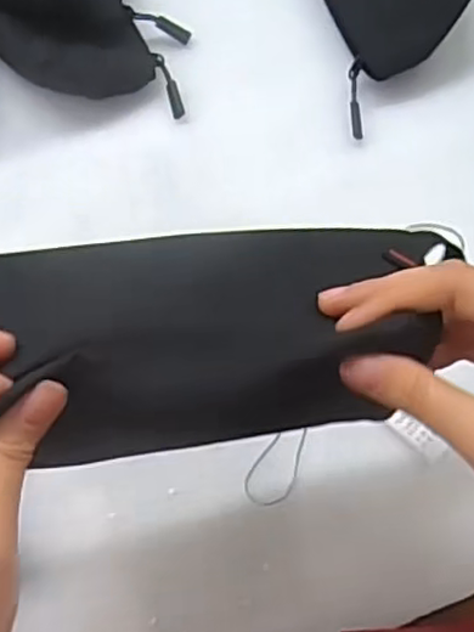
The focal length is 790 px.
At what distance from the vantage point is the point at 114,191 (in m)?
0.498

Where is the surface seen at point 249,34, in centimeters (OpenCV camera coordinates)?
(0.8, -18.5, 50.8)

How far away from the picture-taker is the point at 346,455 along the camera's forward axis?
0.451 metres

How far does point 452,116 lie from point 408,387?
0.882 feet

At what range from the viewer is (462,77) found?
48.9 centimetres

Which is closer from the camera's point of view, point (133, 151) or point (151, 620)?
point (151, 620)

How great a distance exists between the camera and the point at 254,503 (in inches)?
17.36

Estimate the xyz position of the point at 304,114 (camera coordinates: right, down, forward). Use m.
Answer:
(0.043, -0.128, 0.493)

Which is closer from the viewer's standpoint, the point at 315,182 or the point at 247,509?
the point at 247,509

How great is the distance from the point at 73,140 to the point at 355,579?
313mm

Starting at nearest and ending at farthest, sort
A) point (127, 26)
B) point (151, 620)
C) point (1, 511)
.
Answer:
point (1, 511) → point (151, 620) → point (127, 26)

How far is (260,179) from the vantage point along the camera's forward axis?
495 mm

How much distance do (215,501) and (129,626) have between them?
0.254ft

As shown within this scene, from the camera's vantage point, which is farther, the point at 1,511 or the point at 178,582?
the point at 178,582

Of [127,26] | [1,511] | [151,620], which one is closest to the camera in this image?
[1,511]

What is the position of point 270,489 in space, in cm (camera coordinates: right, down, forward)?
(1.9, 9.5, 44.1)

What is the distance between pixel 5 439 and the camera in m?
0.263

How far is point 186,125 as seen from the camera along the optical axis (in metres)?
0.500

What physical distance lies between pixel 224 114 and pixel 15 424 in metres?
0.293

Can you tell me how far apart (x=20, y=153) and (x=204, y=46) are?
0.137 m

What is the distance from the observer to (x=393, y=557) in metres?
0.462

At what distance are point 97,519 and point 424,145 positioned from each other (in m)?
0.292

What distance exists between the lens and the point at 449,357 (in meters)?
0.318
